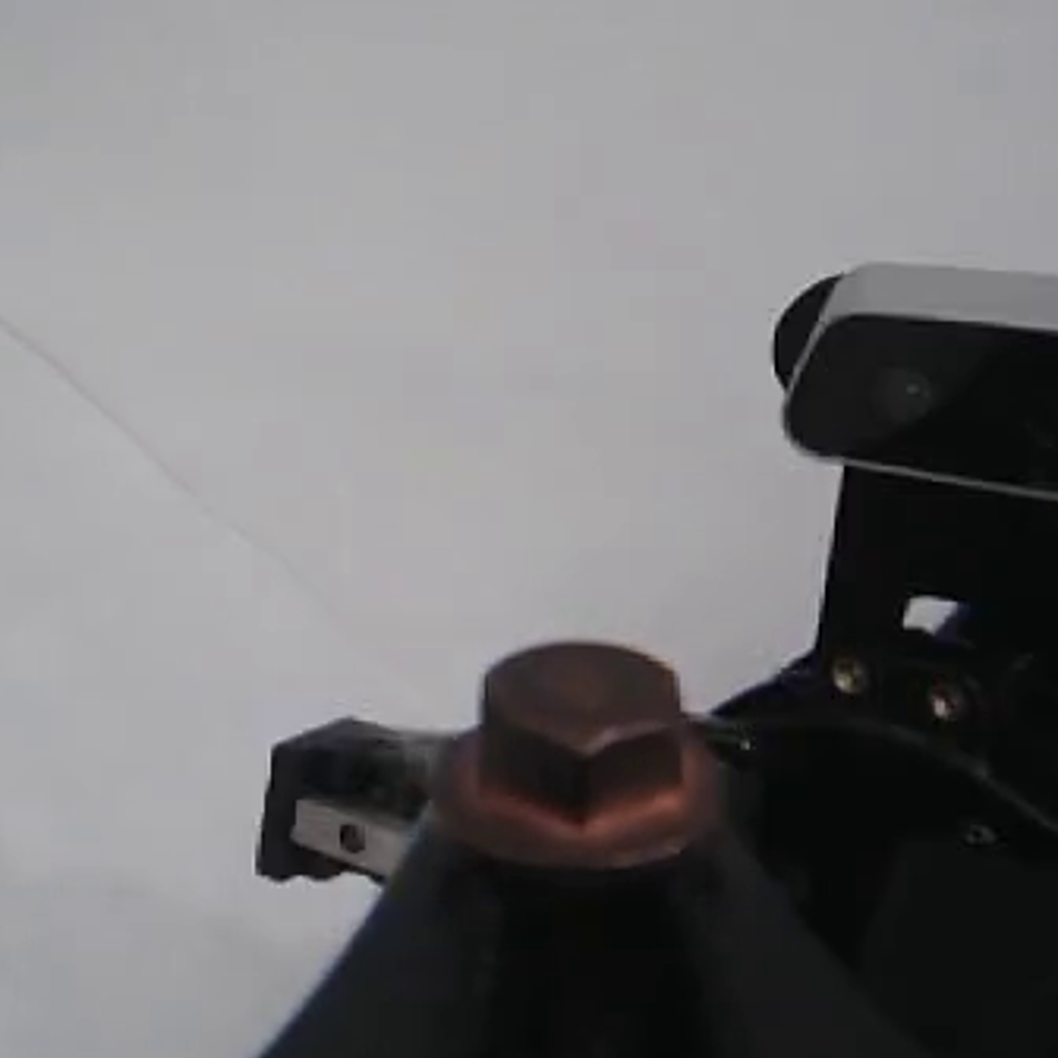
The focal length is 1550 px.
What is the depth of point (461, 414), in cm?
66.7
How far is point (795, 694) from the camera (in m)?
0.204
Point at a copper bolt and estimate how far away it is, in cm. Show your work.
Position in the image: (577, 769)
Edge pixels: (445, 755), (710, 755)
Apparent span = 710 - 445 = 265 px
Real span ~ 1.9 cm
Distance = focal length * real span / apparent span = 1550 * 1.9 / 265 = 11.1 cm
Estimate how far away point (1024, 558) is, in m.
0.209
